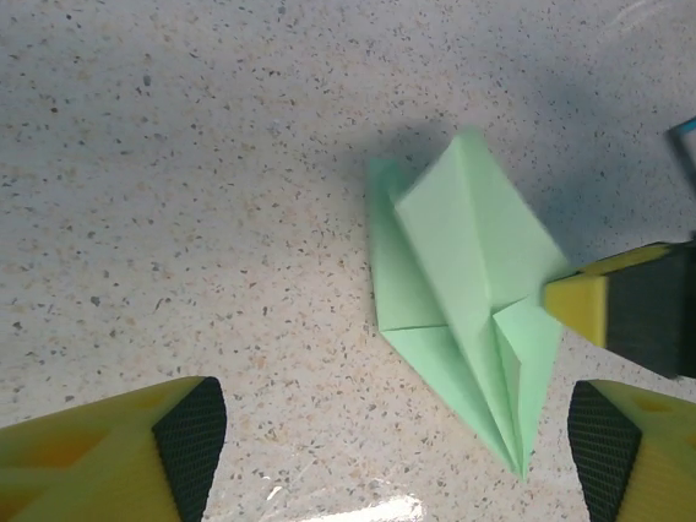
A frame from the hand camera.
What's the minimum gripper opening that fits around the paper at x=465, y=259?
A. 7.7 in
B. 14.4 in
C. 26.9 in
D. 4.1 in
D. 4.1 in
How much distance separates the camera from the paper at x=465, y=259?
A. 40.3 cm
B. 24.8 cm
B. 24.8 cm
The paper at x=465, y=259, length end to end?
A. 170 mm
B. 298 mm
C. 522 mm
A. 170 mm
